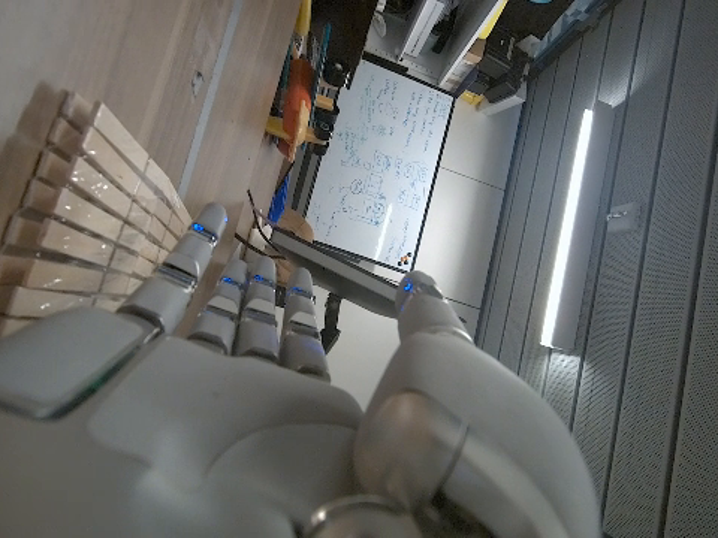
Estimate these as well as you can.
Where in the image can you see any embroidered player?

Not in frame.

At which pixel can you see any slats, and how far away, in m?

[78, 195], 0.12 m

